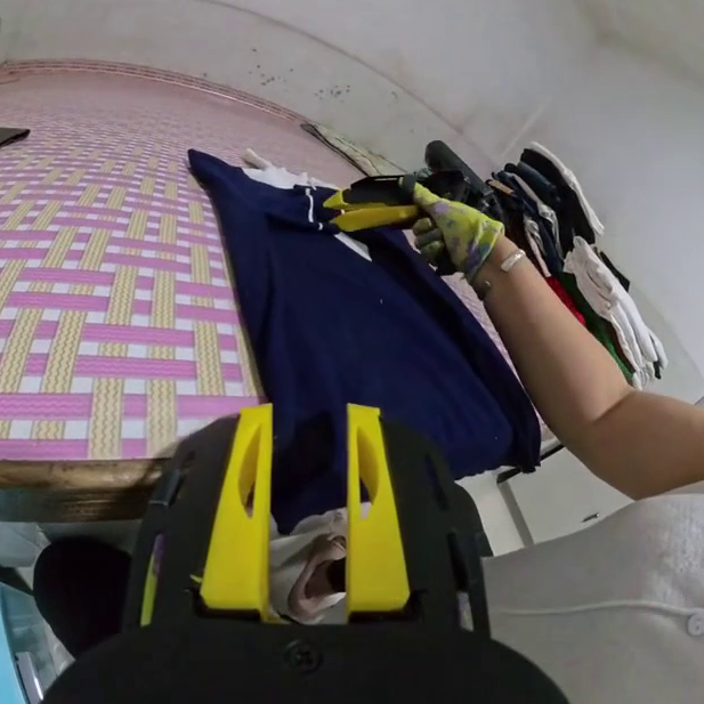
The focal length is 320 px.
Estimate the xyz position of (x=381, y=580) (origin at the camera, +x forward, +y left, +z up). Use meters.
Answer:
(0.059, -0.008, -0.049)

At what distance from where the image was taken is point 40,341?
0.401ft

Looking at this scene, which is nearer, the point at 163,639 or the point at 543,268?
the point at 163,639

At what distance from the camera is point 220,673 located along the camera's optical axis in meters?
0.03

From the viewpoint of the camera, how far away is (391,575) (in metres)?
0.06

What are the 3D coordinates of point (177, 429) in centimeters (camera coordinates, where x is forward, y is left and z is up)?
(13.9, 8.6, -3.6)

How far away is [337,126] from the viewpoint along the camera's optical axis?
185.8 centimetres

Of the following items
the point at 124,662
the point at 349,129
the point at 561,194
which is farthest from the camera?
the point at 349,129

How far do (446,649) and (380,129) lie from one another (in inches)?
98.08

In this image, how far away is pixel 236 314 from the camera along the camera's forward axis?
0.22m

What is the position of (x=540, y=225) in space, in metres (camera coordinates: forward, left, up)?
(1.047, -0.690, 0.484)

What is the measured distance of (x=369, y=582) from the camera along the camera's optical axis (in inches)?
2.28

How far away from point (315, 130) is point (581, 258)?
1.51 m

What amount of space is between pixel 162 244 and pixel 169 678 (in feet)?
0.92

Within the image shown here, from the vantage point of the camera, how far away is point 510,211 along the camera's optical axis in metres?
1.06

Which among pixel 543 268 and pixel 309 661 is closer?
pixel 309 661

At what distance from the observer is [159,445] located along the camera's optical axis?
0.422ft

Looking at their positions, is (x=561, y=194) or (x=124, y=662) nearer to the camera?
(x=124, y=662)

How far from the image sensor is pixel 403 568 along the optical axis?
2.42 inches

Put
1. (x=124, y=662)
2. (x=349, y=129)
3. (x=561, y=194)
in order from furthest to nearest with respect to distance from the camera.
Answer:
1. (x=349, y=129)
2. (x=561, y=194)
3. (x=124, y=662)

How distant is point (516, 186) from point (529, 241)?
0.21 metres

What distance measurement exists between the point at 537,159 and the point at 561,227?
27.8 centimetres
